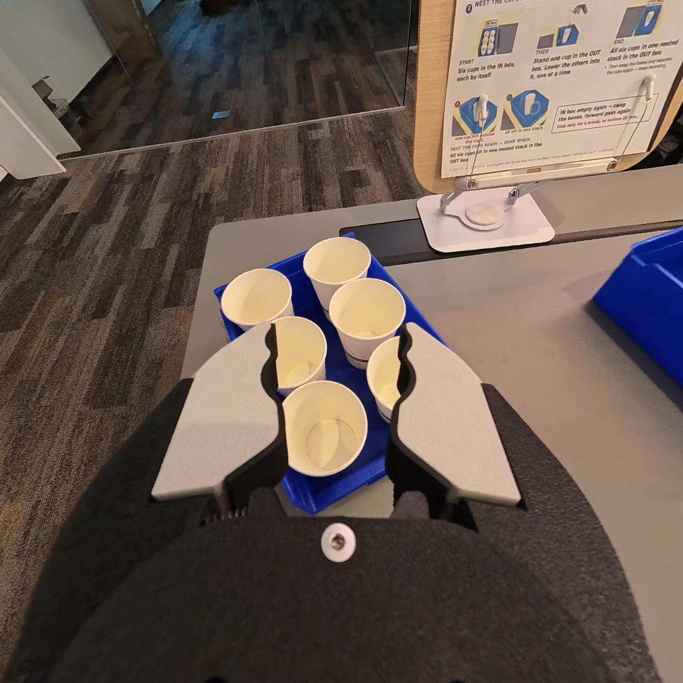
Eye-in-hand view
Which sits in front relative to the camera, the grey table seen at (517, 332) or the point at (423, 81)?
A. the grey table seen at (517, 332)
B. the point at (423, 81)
B.
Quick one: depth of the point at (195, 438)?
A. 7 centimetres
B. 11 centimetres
A.
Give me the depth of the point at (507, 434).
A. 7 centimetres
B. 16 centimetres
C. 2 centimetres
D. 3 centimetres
A.
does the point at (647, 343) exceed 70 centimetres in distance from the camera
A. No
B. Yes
A.
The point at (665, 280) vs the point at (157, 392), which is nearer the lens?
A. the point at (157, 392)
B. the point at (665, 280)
B.
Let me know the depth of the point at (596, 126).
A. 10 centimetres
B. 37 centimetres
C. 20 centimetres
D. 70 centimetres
B.
